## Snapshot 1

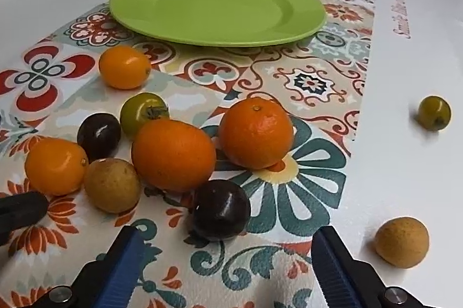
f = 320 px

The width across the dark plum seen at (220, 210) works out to 2.7 centimeters.
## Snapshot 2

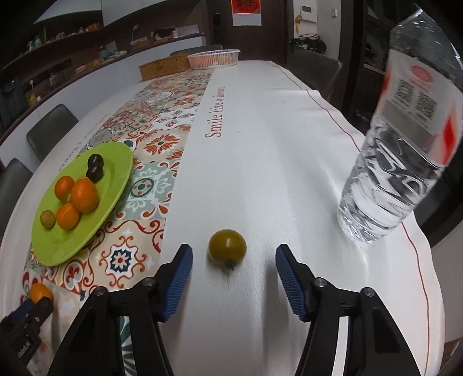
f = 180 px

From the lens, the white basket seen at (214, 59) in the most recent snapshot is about 61.6 centimeters away.
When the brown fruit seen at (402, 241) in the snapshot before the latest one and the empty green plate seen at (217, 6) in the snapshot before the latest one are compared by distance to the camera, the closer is the brown fruit.
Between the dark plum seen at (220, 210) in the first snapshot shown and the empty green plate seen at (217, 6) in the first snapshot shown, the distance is 24.9 centimeters.
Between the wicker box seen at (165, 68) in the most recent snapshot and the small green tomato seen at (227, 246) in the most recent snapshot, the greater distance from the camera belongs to the wicker box.
